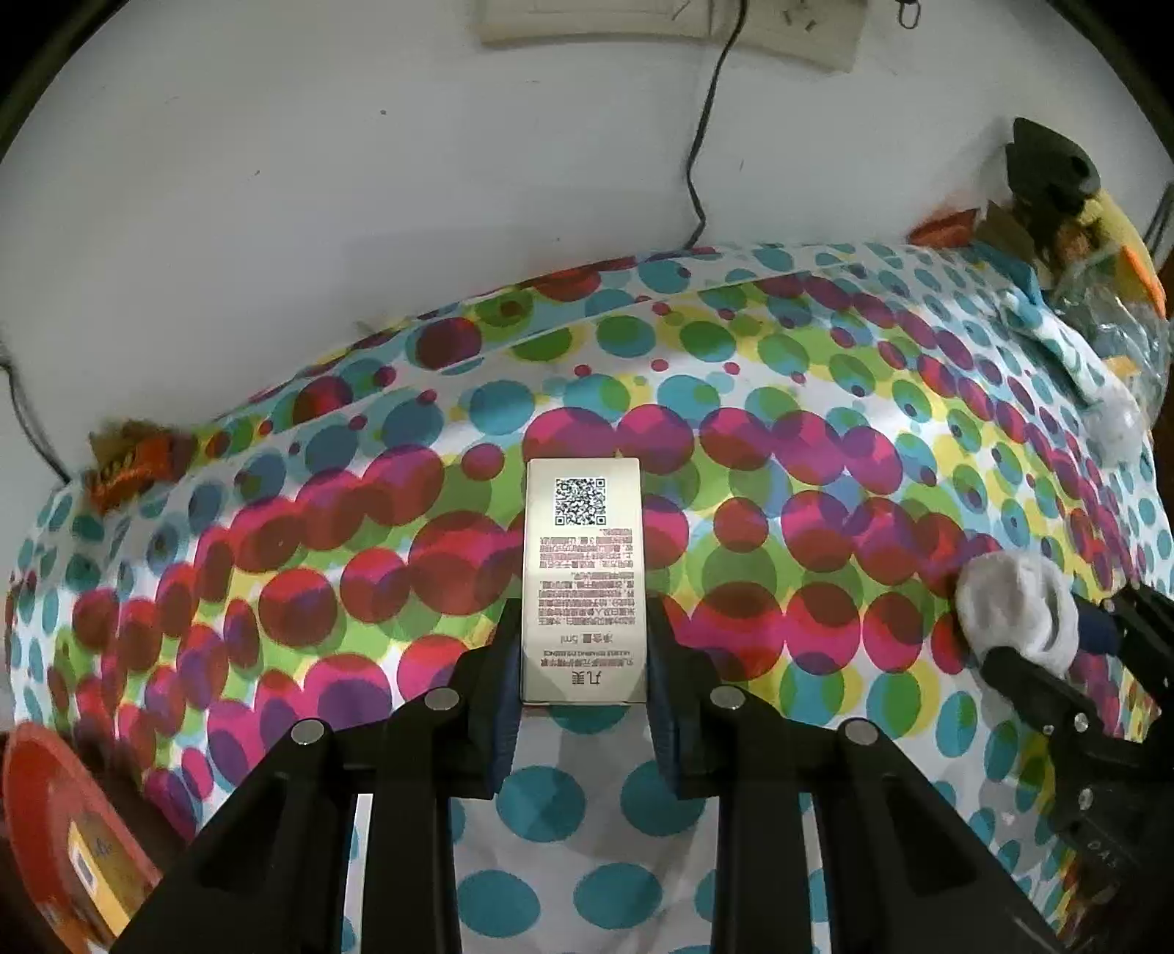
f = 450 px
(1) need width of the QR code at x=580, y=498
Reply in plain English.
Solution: About 0.013 meters, judging by the image.
